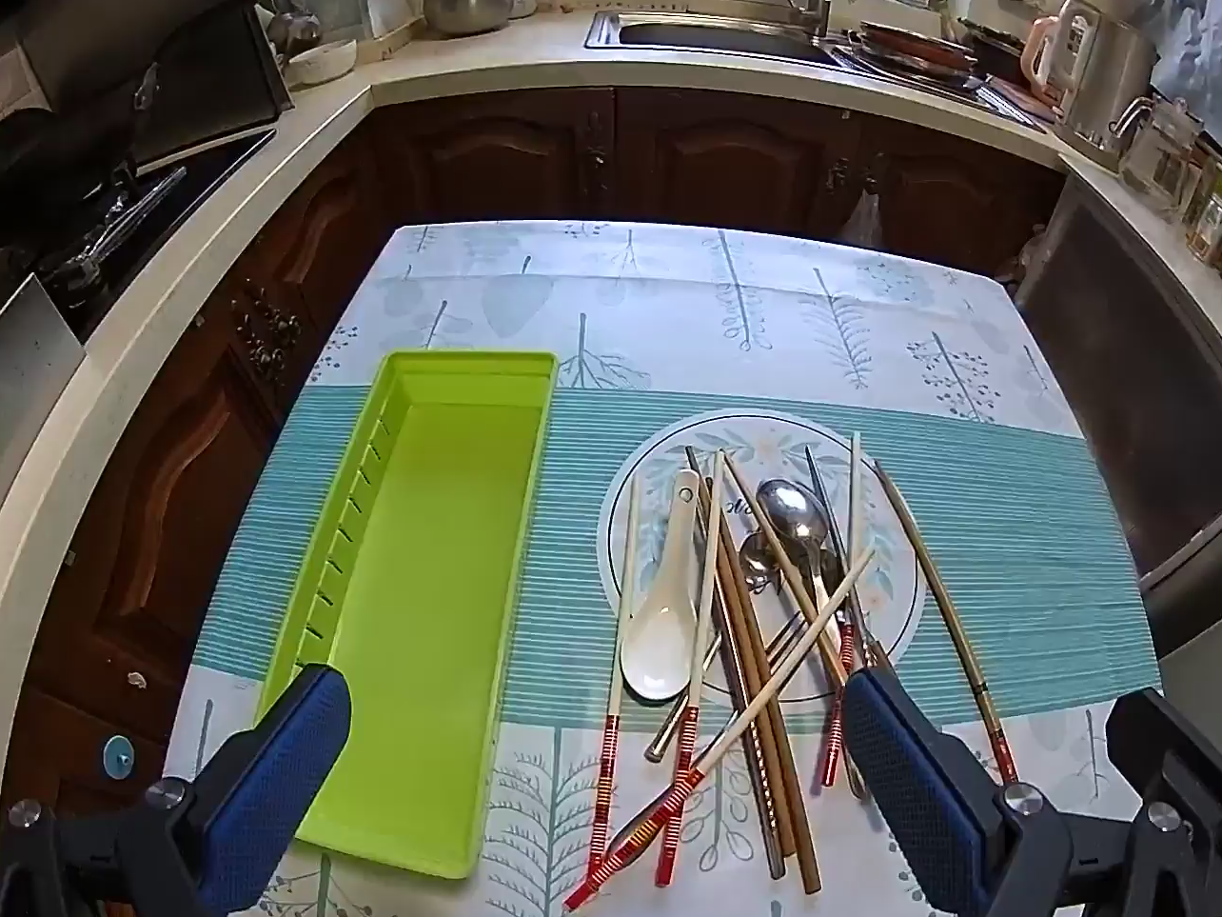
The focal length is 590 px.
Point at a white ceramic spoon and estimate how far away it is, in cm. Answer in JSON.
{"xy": [663, 631], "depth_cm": 30.0}
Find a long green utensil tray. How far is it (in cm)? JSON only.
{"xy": [404, 597], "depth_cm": 31.7}
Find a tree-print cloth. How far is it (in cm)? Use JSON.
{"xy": [763, 348], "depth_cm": 42.6}
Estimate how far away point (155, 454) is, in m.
0.384
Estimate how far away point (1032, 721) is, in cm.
26.0
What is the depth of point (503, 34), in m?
0.753
